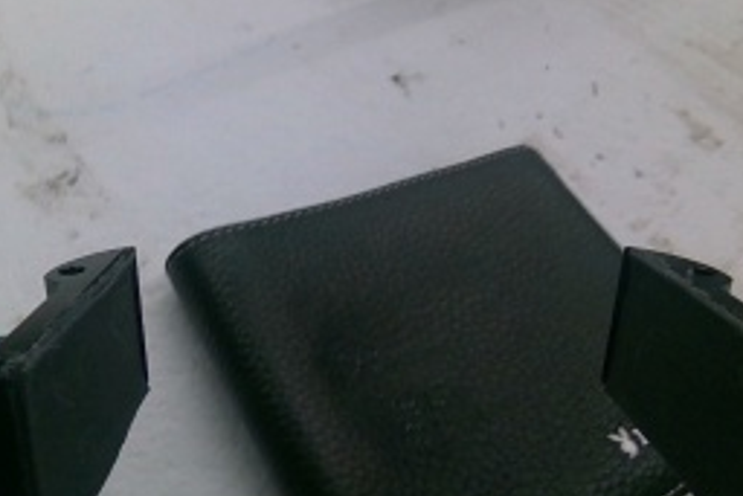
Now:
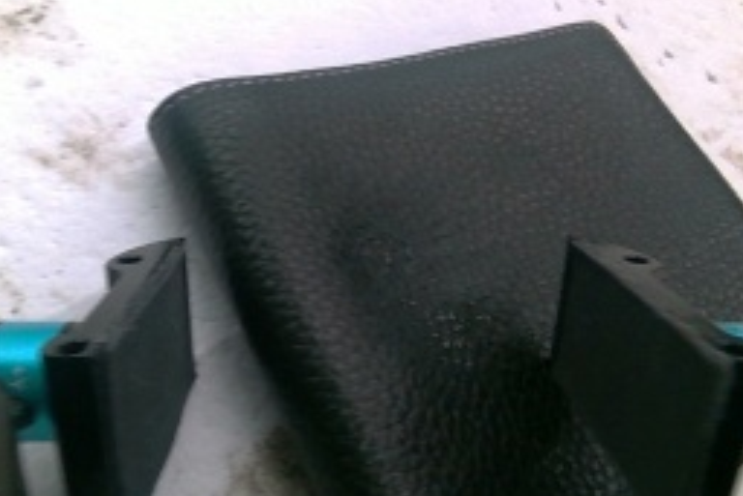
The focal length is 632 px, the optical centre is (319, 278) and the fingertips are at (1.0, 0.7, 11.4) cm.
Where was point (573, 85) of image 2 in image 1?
[506, 202]
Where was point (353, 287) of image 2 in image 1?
[331, 386]
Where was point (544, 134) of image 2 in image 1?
[484, 246]
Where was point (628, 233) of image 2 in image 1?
[558, 323]
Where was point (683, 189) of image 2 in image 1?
[604, 283]
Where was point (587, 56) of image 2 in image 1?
[518, 176]
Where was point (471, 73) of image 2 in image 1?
[421, 201]
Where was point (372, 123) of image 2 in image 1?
[342, 250]
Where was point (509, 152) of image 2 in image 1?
[455, 263]
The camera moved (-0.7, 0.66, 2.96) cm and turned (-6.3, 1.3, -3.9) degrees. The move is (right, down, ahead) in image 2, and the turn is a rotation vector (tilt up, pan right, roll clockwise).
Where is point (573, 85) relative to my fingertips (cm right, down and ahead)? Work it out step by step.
Match in image 1: (506, 202)
Lens distortion: small
Corrected for the turn = (506, 202) rotated by (6.3, -1.3, 3.9) degrees = (501, 144)
Disparity in x = 501 - 573 = -72 px
Pixels from centre = 501 - 319 = 182 px
Depth = (focal length × move right - pixels from centre × move ahead) / disparity = (632 × (-0.7) - 182 × 2.96) / (-72) = (-442.4 - 538.72) / (-72) = -981.12 / (-72) = 13.6 cm
Right of the camera = (x - centre x) × depth / focal length = (573 - 319) × 13.6 / 632 = 5.5 cm
Down from the camera = (y - centre y) × depth / focal length = (85 - 278) × 13.6 / 632 = -4.2 cm
From the fingertips = (right, down, depth) - fingertips = (5.5, -4.2, 13.6) - (1.0, 0.7, 11.4) = (4.5, -4.9, 2.2) cm
If I closed now, would that point be between the fingertips? no
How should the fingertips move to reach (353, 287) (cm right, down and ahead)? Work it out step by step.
Match in image 1: (331, 386)
Lens distortion: small
Corrected for the turn = (331, 386) rotated by (6.3, -1.3, 3.9) degrees = (312, 316)
Disparity in x = 312 - 353 = -41 px
Pixels from centre = 312 - 319 = -7 px
Depth = (focal length × move right - pixels from centre × move ahead) / disparity = (632 × (-0.7) - (-7) × 2.96) / (-41) = (-442.4 - (-20.72)) / (-41) = -421.68 / (-41) = 10.3 cm
Right of the camera = (x - centre x) × depth / focal length = (353 - 319) × 10.3 / 632 = 0.6 cm
Down from the camera = (y - centre y) × depth / focal length = (287 - 278) × 10.3 / 632 = 0.1 cm
From the fingertips = (right, down, depth) - fingertips = (0.6, 0.1, 10.3) - (1.0, 0.7, 11.4) = (-0.4, -0.6, -1.1) cm
If I closed now, would that point be between the fingertips? yes
